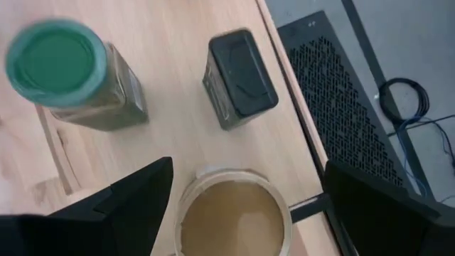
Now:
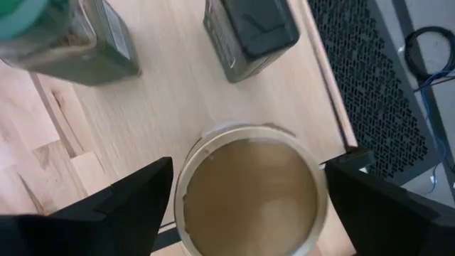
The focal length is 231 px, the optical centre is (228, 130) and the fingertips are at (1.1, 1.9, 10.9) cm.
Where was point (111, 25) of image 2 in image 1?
[133, 87]
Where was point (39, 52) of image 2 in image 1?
[83, 110]
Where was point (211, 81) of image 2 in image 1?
[207, 128]
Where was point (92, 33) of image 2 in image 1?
[122, 95]
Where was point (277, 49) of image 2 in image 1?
[262, 110]
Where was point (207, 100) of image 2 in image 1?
[203, 145]
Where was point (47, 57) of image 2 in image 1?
[86, 113]
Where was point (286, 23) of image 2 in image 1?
[268, 91]
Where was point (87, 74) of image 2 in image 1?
[108, 124]
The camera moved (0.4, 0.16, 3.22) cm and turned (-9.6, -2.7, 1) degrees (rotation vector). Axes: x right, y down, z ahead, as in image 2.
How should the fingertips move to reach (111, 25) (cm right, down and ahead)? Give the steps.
In image 1: (133, 87)
Lens distortion: small
Corrected for the turn = (133, 87) rotated by (9.6, 2.7, -1) degrees = (140, 48)
Shift in x = 140 - 111 = 29 px
Pixels from centre = 140 - 228 = -88 px
Depth = (focal length × move right - pixels from centre × move ahead) / shift = (231 × 0.4 - (-88) × 3.22) / 29 = (92.4 - (-283.36)) / 29 = 375.76 / 29 = 13.0 cm
Right of the camera = (x - centre x) × depth / focal length = (111 - 228) × 13.0 / 231 = -6.6 cm
Down from the camera = (y - centre y) × depth / focal length = (25 - 130) × 13.0 / 231 = -5.9 cm
From the fingertips = (right, down, depth) - fingertips = (-6.6, -5.9, 13.0) - (1.1, 1.9, 10.9) = (-7.7, -7.8, 2.1) cm
Between the fingers? no
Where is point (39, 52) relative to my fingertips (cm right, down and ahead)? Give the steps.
In image 1: (83, 110)
Lens distortion: small
Corrected for the turn = (83, 110) rotated by (9.6, 2.7, -1) degrees = (93, 74)
Shift in x = 93 - 39 = 54 px
Pixels from centre = 93 - 228 = -135 px
Depth = (focal length × move right - pixels from centre × move ahead) / shift = (231 × 0.4 - (-135) × 3.22) / 54 = (92.4 - (-434.7)) / 54 = 527.1 / 54 = 9.8 cm
Right of the camera = (x - centre x) × depth / focal length = (39 - 228) × 9.8 / 231 = -8.0 cm
Down from the camera = (y - centre y) × depth / focal length = (52 - 130) × 9.8 / 231 = -3.3 cm
From the fingertips = (right, down, depth) - fingertips = (-8.0, -3.3, 9.8) - (1.1, 1.9, 10.9) = (-9.1, -5.2, -1.1) cm
Between the fingers? no
